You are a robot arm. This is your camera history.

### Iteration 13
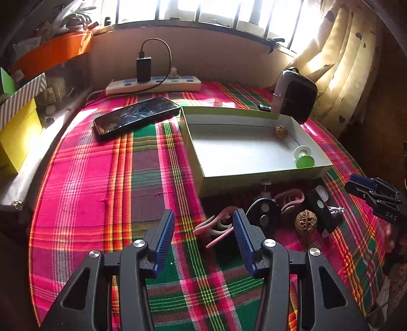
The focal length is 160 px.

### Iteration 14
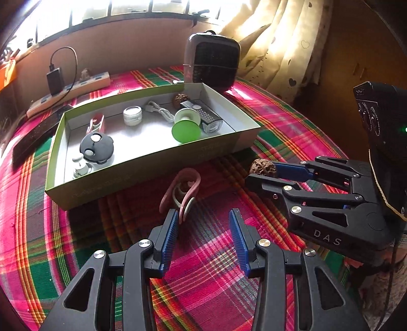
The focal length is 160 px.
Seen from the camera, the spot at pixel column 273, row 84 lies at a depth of 65.2 cm.
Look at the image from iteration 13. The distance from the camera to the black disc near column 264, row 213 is 14.2 cm.
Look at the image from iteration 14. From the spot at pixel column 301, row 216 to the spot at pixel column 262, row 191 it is 5.4 cm.
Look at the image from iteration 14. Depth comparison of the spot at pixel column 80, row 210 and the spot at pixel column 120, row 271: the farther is the spot at pixel column 80, row 210.
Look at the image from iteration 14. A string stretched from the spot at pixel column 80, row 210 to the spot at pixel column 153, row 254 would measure 10.0 cm.
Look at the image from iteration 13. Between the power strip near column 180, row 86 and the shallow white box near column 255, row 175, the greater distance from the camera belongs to the power strip.
